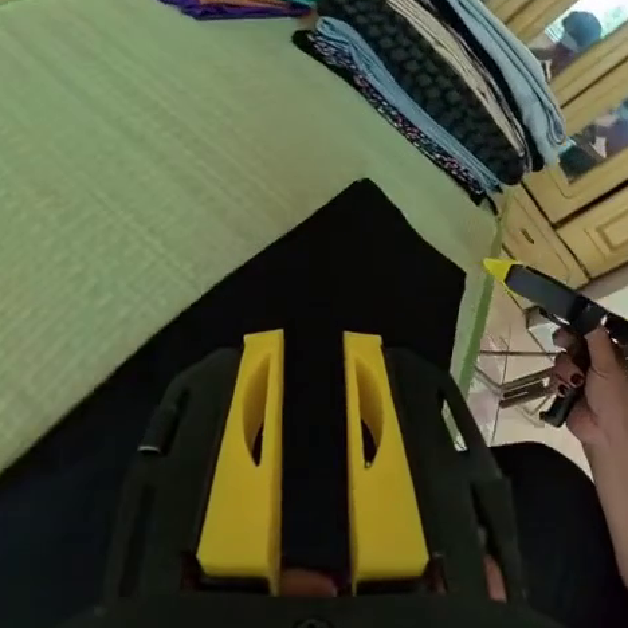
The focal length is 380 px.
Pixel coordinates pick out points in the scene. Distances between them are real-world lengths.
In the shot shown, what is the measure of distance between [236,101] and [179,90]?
8.0 cm

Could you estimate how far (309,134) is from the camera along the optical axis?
508mm

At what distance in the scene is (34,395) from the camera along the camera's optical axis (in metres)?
0.213

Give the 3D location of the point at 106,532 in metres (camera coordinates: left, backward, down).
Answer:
(0.131, -0.189, 0.133)

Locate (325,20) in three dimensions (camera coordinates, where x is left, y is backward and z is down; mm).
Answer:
(-20, -570, -531)

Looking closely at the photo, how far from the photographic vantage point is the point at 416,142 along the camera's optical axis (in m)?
0.664

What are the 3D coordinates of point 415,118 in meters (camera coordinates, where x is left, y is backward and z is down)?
(-0.183, -0.629, -0.359)

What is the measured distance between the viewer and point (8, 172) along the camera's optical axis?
262mm

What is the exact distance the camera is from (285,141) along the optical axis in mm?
474

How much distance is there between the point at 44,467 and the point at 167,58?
0.514 metres

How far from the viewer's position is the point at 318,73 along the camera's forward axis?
624 mm

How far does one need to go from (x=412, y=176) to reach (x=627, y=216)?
65.73 inches

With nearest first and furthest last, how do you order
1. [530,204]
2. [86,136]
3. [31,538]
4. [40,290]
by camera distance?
[31,538]
[40,290]
[86,136]
[530,204]

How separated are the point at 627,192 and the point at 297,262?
188.5cm

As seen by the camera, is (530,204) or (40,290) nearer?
(40,290)

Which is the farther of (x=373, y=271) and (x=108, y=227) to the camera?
(x=373, y=271)

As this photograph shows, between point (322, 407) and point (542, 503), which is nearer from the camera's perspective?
point (322, 407)

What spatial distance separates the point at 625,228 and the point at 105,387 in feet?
7.329

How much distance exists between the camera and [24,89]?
300 millimetres

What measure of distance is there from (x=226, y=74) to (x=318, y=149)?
179 millimetres

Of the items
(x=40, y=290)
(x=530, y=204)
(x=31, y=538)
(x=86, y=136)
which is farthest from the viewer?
(x=530, y=204)

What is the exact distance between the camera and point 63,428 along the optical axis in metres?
0.210

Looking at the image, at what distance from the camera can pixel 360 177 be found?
523mm
